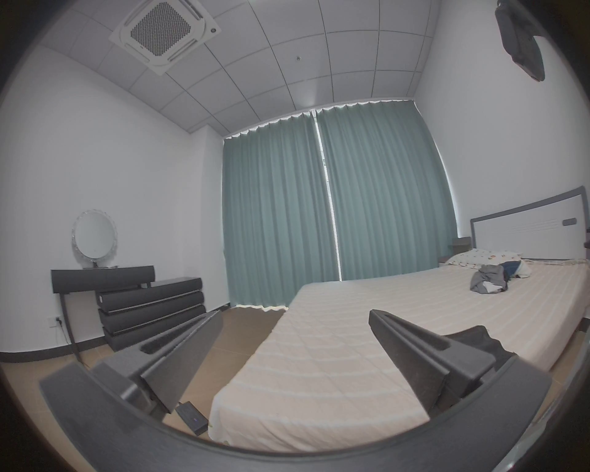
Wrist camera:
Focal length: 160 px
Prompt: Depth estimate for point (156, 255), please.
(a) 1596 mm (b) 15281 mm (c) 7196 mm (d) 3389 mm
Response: a

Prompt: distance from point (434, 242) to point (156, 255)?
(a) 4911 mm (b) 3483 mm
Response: b

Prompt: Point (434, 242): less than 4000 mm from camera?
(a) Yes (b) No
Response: a

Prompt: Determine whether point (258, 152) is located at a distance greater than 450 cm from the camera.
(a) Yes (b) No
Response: b

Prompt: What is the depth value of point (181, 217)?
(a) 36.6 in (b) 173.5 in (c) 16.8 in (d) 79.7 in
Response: d

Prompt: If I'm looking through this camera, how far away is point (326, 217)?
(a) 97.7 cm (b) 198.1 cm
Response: b

